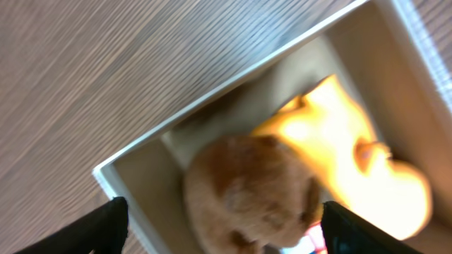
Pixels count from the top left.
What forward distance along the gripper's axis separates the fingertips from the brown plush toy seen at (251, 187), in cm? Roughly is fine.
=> Roughly 4 centimeters.
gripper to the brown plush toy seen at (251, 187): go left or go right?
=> Right.
